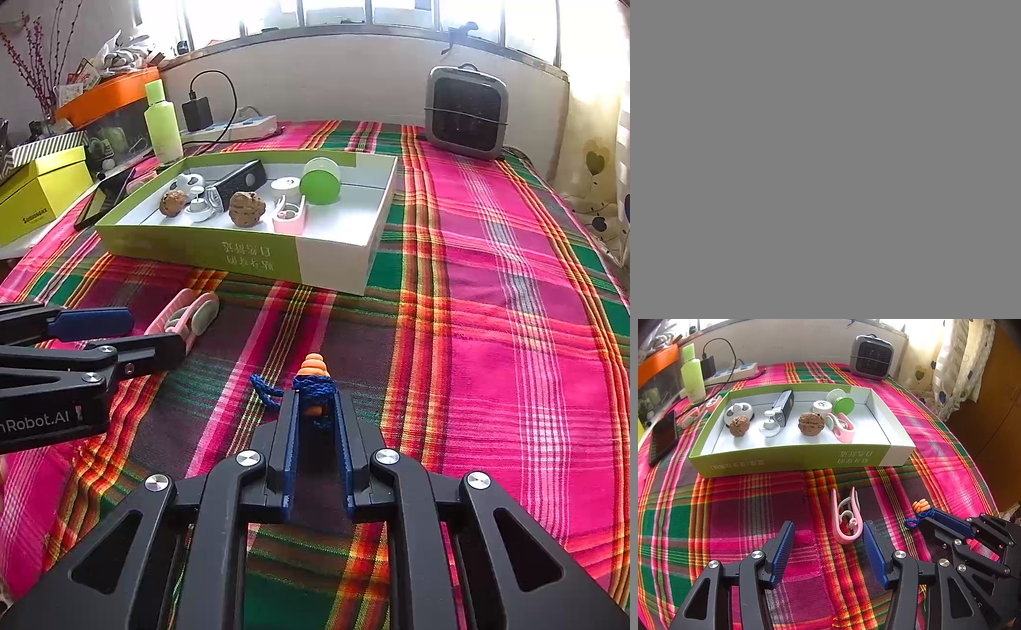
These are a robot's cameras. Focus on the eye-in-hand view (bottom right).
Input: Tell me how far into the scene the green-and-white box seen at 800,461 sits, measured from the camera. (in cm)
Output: 14.4 centimetres
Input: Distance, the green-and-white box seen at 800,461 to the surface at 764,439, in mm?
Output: 69 millimetres
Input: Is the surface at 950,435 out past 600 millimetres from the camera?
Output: no
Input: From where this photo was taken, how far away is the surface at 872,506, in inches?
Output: 5.7 inches
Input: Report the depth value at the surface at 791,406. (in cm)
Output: 21.2 centimetres
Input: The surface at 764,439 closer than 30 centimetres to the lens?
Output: yes
